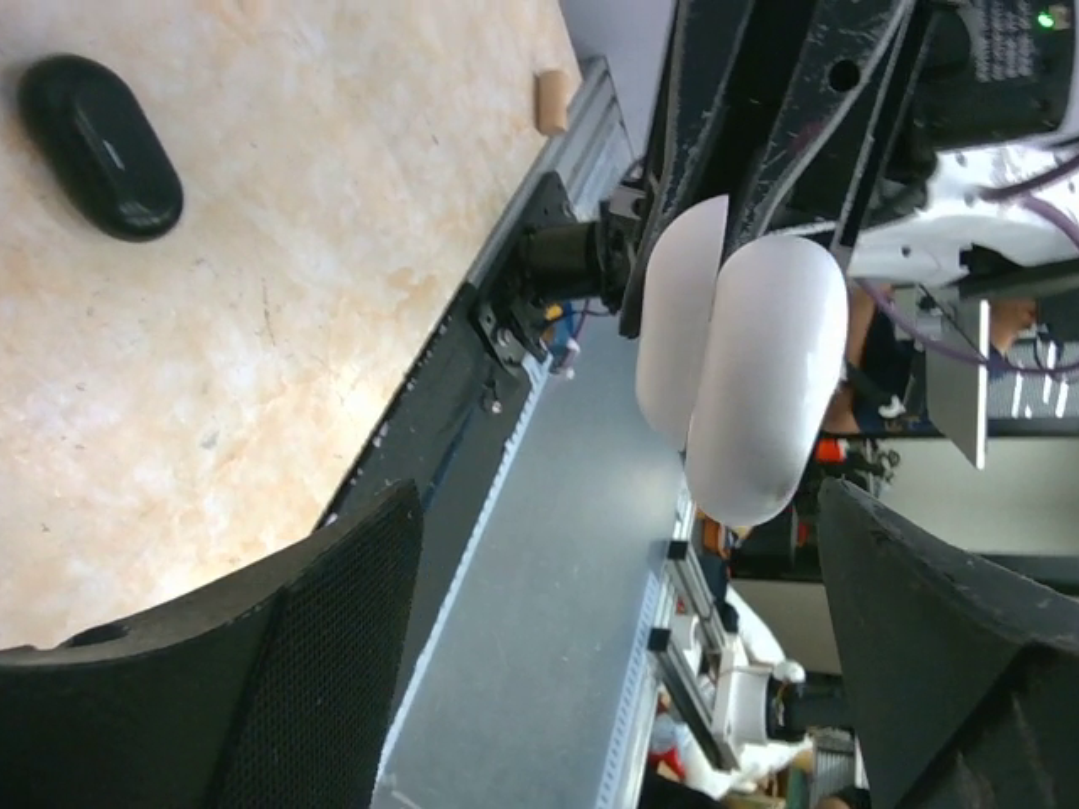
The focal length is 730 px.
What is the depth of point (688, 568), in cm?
94.5
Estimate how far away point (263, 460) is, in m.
0.350
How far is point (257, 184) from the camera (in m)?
0.350
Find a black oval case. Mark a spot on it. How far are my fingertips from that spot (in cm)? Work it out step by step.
Where the fingertips would meet: pixel (622, 499), depth: about 14.9 cm
Black oval case: pixel (81, 113), depth: about 25.2 cm
Ahead = object depth - fingertip depth = 25.2 - 14.9 = 10.3 cm
Right of the fingertips: about -18.9 cm
Down from the fingertips: about -12.1 cm
Distance = sqrt(ahead^2 + right^2 + down^2) = sqrt(10.3^2 + (-18.9)^2 + (-12.1)^2) = 24.7 cm
